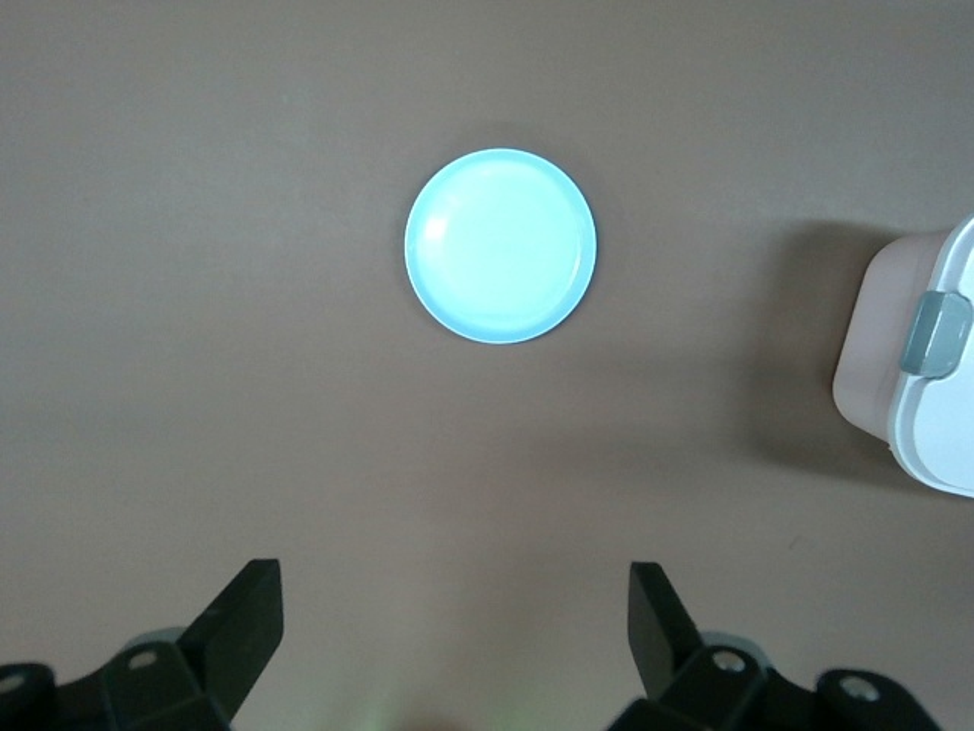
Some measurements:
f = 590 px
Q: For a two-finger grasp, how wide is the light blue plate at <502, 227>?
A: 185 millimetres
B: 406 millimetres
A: A
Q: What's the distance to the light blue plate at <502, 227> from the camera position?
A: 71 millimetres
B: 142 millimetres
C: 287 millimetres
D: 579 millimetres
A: D
